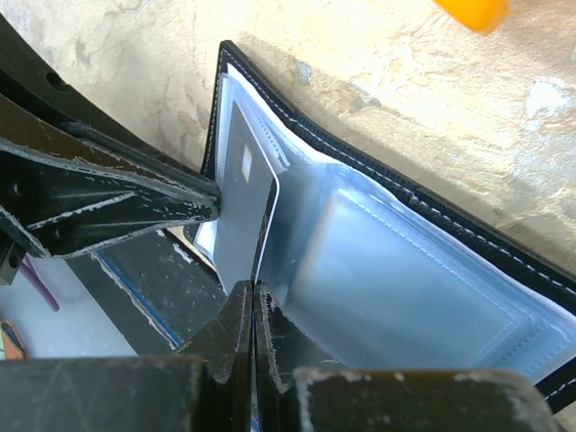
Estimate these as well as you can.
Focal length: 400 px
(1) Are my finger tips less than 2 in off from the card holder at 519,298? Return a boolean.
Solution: False
